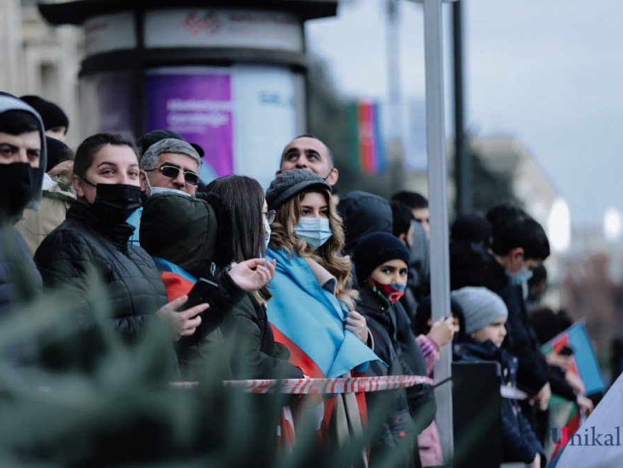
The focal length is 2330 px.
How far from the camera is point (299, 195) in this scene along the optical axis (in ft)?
31.1

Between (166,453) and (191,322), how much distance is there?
374cm

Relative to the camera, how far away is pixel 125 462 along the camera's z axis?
266 centimetres

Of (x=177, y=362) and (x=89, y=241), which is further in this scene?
(x=89, y=241)

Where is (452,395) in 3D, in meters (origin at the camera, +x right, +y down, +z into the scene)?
(0.62, 0.71, 10.21)

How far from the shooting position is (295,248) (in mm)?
9329

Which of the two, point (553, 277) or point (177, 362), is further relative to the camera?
point (553, 277)

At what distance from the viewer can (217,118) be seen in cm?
2097

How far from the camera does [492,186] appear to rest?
210 ft

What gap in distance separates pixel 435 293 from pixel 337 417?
21.4 feet

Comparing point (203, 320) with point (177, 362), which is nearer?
point (177, 362)

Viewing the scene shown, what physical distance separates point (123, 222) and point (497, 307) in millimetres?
5216

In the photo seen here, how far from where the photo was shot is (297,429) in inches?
119

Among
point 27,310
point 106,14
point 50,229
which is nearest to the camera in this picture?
point 27,310

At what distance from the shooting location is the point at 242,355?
323 cm

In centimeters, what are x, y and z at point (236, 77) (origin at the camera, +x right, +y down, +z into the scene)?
(-68, -141, 2105)

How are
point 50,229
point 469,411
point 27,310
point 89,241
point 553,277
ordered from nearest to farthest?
point 27,310, point 89,241, point 50,229, point 469,411, point 553,277

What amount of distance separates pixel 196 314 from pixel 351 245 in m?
5.42

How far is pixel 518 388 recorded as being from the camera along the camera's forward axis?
1301 cm

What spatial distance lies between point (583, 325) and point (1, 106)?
11.1 m

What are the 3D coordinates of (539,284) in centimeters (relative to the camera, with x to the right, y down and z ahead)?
(159, 35, 1616)

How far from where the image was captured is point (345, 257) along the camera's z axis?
31.5 ft

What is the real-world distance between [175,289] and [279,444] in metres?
4.81
